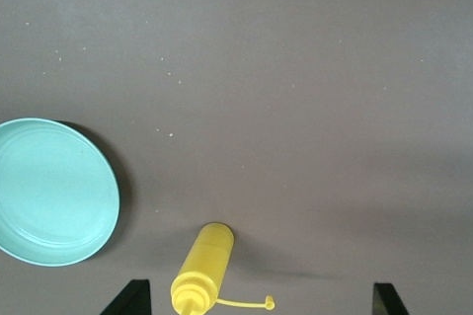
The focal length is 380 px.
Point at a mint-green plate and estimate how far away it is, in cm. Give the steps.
Location: (45, 193)
Edges: (45, 119), (45, 265)
Apparent size = 265 - 119 = 146 px
True size ≈ 19.6 cm
Depth = focal length · true size / apparent size = 380 · 19.6 / 146 = 51.0 cm
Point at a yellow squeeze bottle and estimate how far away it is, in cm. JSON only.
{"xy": [195, 289], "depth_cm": 37.9}
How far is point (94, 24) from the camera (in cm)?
46.4
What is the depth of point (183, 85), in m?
0.476
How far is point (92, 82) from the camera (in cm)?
47.9
